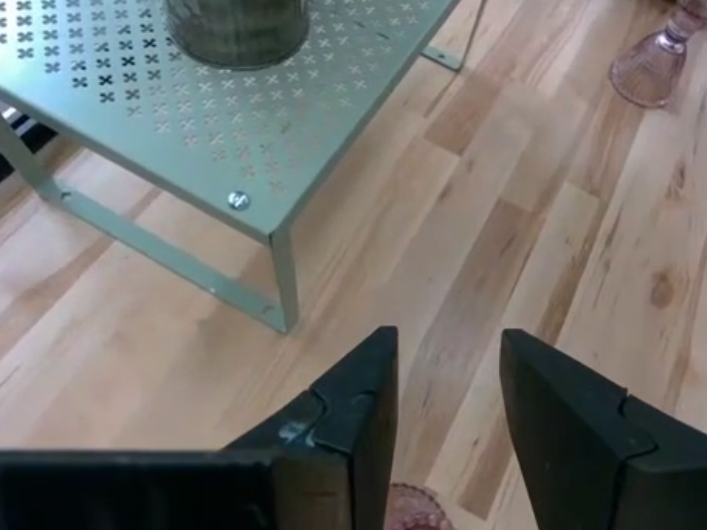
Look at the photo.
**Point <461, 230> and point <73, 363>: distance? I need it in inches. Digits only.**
11.2

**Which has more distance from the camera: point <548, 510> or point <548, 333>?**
point <548, 333>

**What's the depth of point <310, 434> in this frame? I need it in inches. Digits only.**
2.5

